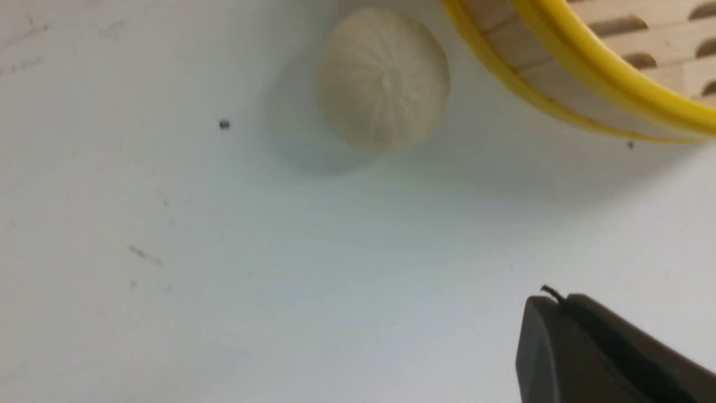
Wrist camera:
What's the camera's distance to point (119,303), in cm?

about 21.4 centimetres

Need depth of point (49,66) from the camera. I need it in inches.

about 7.9 inches

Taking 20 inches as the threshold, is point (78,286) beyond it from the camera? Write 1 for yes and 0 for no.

0

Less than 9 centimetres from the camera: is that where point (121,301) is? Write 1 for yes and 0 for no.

0

